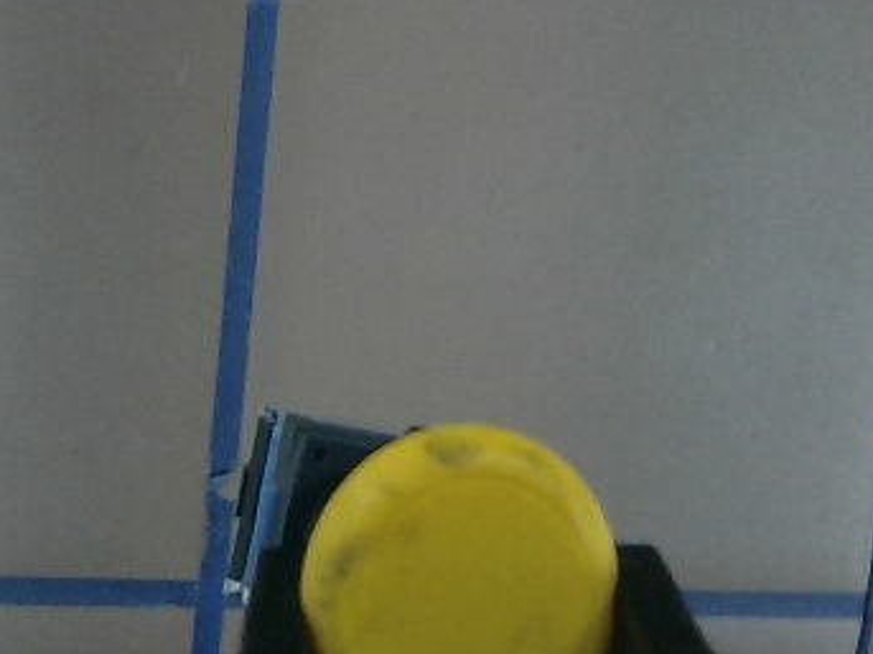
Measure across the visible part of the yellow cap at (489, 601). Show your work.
Real size ≈ 3.7 cm
Edge pixels: (304, 601), (609, 601)
Size in the image = 609 − 304 = 305 px
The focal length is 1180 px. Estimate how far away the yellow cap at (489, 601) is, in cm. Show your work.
Depth = focal length × real size / size in the image = 1180 × 3.7 / 305 = 14.3 cm
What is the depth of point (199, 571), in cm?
40.4
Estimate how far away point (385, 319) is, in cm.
39.9
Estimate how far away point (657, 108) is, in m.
0.400
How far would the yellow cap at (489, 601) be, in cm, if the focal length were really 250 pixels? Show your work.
Depth = focal length × real size / size in the image = 250 × 3.7 / 305 = 3.0 cm
